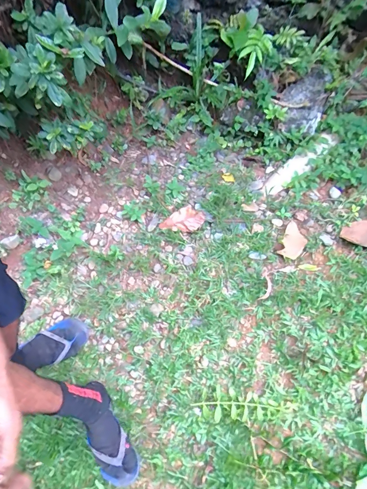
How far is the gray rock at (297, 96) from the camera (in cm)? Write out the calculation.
Edges: (313, 68), (312, 133)
Real size ≈ 25.0 cm
Apparent size = √((313 − 312)² + (133 − 68)²) = 65 px
Focal length ≈ 310 px
Distance = focal length × real size / apparent size = 310 × 25.0 / 65 = 119.2 cm
